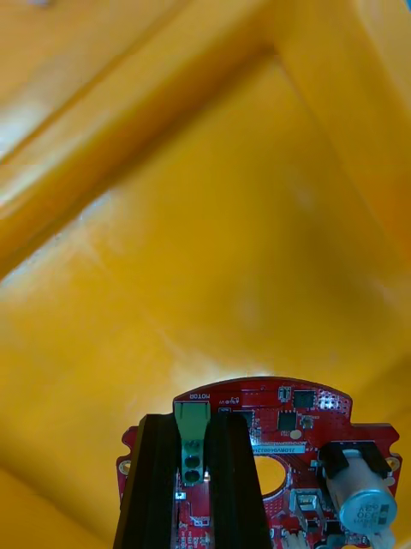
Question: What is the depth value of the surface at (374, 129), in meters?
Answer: 0.193 meters.

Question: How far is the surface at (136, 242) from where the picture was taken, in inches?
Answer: 7.8 inches.

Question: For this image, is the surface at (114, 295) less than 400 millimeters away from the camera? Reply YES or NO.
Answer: YES.

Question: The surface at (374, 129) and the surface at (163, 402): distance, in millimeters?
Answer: 217 millimeters.

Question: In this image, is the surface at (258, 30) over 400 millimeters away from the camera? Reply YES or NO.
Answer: NO.

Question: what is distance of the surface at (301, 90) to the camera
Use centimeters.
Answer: 18.4 centimeters.

